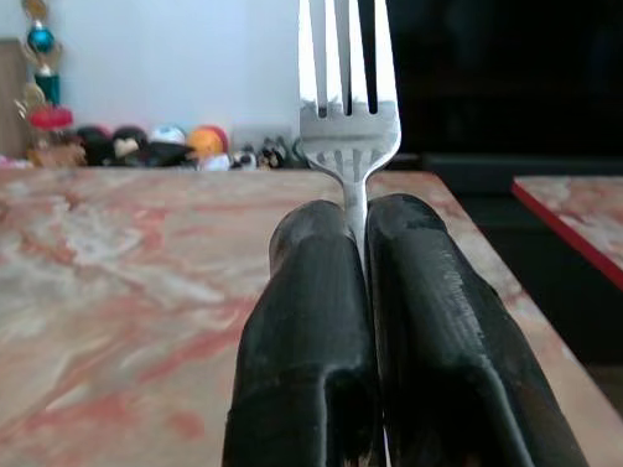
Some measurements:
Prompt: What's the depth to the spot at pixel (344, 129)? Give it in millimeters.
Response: The camera is 117 millimeters from the spot at pixel (344, 129).

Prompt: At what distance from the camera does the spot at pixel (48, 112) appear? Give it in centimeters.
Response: Its depth is about 109.9 centimeters.

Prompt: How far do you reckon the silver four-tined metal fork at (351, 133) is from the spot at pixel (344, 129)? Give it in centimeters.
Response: Best guess: 0.2 centimeters.

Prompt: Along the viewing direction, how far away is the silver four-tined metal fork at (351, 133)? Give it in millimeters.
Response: Around 116 millimeters.

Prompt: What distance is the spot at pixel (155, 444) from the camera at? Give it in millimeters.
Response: About 273 millimeters.

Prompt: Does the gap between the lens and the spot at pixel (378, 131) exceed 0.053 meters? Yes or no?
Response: Yes.

